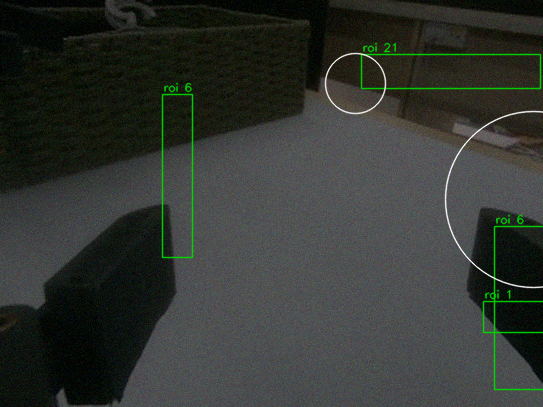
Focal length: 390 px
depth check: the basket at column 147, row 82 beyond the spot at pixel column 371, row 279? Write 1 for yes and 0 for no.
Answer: 1
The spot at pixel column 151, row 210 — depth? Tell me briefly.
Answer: About 96 mm.
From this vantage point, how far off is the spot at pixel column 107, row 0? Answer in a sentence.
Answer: It's about 549 mm away.
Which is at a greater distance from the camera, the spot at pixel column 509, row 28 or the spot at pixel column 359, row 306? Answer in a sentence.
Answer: That would be the spot at pixel column 509, row 28.
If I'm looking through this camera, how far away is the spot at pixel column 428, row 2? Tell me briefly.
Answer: Maybe 1088 mm.
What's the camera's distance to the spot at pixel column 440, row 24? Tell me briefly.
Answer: Roughly 1468 mm from the viewpoint.
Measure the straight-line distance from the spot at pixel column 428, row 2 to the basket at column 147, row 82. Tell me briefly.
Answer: Straight line: 1003 mm.
